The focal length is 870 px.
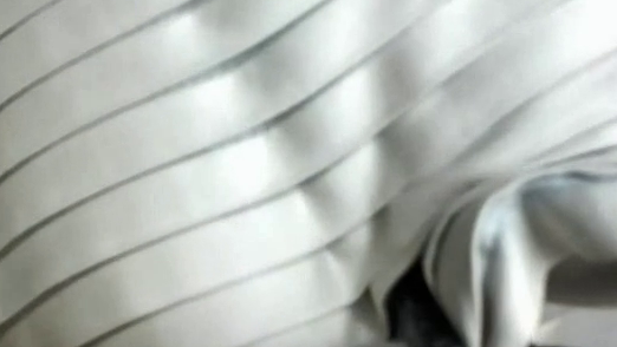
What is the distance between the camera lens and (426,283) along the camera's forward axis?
0.504ft

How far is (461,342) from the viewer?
0.142m

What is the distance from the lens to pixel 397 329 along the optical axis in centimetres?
14.7

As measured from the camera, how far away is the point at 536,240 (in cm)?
14.0

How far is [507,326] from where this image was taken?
13.9 centimetres
